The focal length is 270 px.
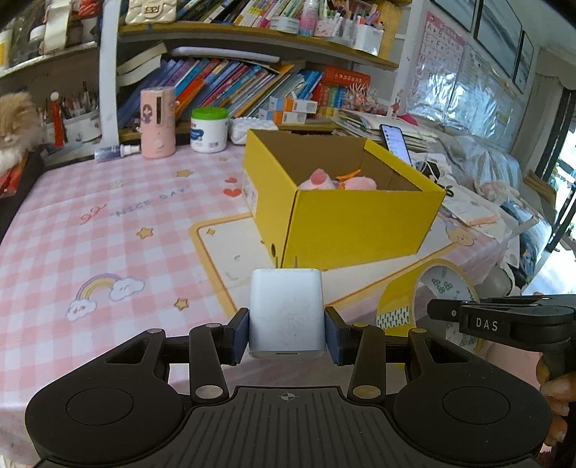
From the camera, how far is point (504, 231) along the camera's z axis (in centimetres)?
59.5

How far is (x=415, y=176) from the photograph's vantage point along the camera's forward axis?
0.39 meters

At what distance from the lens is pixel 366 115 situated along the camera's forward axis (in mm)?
746

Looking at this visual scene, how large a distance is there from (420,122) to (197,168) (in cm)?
143.7

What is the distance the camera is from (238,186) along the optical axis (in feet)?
1.62

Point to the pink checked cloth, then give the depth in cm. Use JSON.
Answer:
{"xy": [90, 234], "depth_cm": 32.8}

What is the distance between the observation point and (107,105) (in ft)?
1.54

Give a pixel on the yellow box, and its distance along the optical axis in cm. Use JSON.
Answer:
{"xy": [356, 223], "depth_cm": 31.3}

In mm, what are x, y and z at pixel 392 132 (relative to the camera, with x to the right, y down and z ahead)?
(297, -333, 683)

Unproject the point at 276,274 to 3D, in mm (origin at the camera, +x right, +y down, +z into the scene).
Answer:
(-7, 14, 149)

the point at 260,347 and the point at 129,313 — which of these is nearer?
the point at 260,347

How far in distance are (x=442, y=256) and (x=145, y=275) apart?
471 millimetres

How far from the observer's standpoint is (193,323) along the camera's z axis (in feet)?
0.85

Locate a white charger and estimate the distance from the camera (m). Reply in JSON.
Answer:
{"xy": [286, 313], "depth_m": 0.138}

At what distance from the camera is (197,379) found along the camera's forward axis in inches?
2.57

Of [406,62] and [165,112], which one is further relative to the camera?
[406,62]

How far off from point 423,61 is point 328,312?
1.67m

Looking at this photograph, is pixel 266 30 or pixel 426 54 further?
pixel 426 54

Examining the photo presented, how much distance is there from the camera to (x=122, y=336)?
0.23 m

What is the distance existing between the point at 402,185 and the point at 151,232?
40.7 cm
